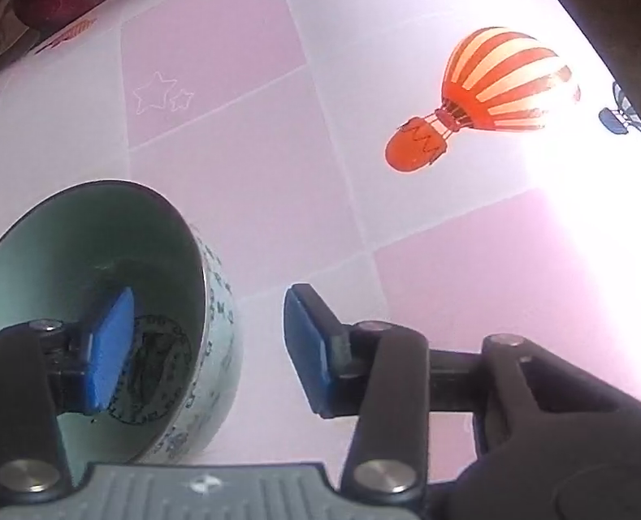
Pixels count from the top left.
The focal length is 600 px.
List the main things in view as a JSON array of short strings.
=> ["bowl with a green interior", "black and grey gripper with blue pads", "pink and white checked surface with printed hot air balloons", "dark red object at the top left edge"]
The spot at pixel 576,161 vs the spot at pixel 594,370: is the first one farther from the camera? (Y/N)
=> Y
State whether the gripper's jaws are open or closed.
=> The gripper's jaws are open.
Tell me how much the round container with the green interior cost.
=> The photo doesn't show what it cost, so I can't tell.
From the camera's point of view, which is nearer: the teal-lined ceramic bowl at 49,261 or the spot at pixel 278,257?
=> The teal-lined ceramic bowl at 49,261
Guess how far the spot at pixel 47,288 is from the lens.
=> 17.7 cm
